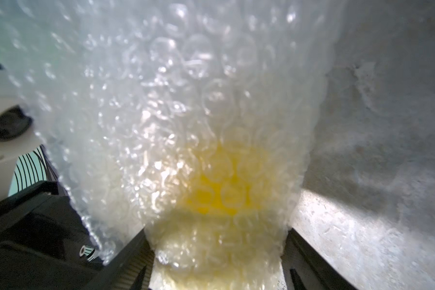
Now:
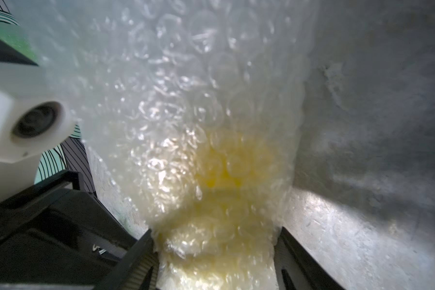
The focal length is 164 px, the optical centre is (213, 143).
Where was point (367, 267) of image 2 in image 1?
[391, 274]
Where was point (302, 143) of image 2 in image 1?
[324, 146]
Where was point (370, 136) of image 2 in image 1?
[403, 140]
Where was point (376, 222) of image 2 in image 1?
[403, 228]
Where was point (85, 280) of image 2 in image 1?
moved
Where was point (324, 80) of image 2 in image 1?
[353, 80]
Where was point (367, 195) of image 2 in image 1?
[396, 201]
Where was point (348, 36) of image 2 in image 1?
[383, 33]
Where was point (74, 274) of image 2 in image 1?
moved
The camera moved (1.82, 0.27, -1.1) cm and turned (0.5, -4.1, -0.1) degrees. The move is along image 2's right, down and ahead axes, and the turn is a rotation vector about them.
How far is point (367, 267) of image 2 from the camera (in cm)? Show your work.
In image 1: (391, 274)
Lens distortion: small, but non-square pixels can throw off triangulation
Estimated depth ≈ 10.0 cm
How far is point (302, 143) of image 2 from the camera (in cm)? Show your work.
In image 1: (324, 146)
Lens distortion: small
With the camera's turn undone = (324, 146) rotated by (-0.5, 4.1, 0.1) degrees = (342, 148)
Shift in x = 342 − 302 = 40 px
Pixels from centre = 342 − 213 = 129 px
Depth = (focal length × move right − pixels from centre × move ahead) ÷ shift = (164 × 1.82 − 129 × (-1.1)) ÷ 40 = (298.48 − (-141.9)) ÷ 40 = 440.38 ÷ 40 = 11.0 cm
